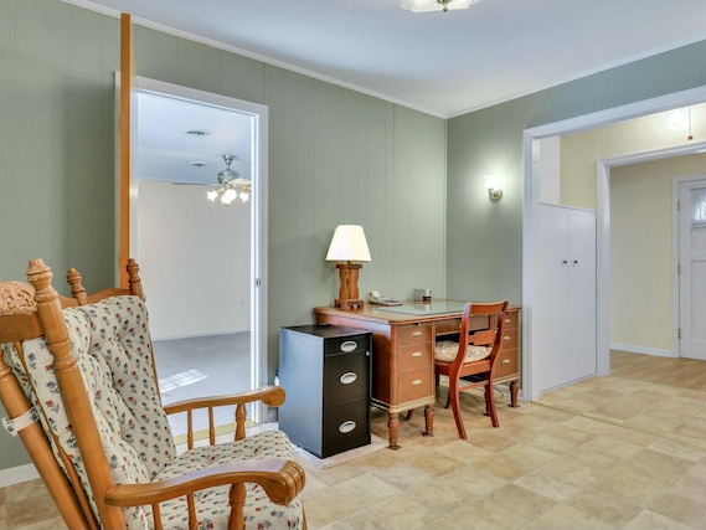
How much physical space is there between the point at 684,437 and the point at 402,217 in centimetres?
256

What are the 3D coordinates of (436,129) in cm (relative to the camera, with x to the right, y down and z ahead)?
(81, -132, 439)

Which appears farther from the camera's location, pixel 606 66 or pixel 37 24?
pixel 606 66

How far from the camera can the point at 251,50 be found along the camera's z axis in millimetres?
3052

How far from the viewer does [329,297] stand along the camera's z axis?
11.6 feet

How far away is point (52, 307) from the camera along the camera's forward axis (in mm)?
987

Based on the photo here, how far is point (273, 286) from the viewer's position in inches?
128

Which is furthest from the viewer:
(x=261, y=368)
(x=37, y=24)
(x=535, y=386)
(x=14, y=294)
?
(x=535, y=386)

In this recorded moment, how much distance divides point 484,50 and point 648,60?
116cm

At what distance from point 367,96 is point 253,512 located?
3370 mm

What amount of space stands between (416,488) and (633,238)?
4986 mm

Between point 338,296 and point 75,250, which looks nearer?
point 75,250

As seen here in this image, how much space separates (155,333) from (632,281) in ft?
21.8

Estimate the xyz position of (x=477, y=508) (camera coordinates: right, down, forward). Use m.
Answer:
(0.58, 1.14, 2.12)

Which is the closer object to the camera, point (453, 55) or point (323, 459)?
point (323, 459)

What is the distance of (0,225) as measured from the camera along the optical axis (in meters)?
2.23

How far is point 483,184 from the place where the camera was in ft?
13.6

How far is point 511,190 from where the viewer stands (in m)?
3.93

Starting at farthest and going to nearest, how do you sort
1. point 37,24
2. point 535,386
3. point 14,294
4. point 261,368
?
point 535,386 > point 261,368 > point 37,24 > point 14,294

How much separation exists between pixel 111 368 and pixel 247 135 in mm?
3662

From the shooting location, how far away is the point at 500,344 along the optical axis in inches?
125

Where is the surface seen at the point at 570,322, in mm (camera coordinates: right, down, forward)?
(2023, 533, 4247)

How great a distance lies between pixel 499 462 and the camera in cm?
261
